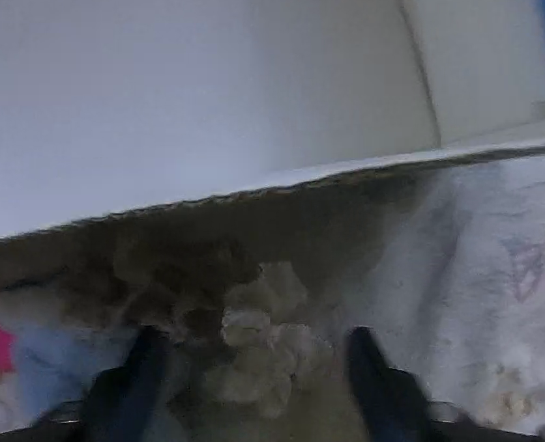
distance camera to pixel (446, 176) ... 146 mm
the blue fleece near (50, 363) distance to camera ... 144 mm
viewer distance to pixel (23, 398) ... 133 mm
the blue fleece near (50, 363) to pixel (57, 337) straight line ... 12 mm
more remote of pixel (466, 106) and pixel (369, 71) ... Pixel (369, 71)
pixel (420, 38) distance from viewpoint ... 142 mm
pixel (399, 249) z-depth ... 146 mm
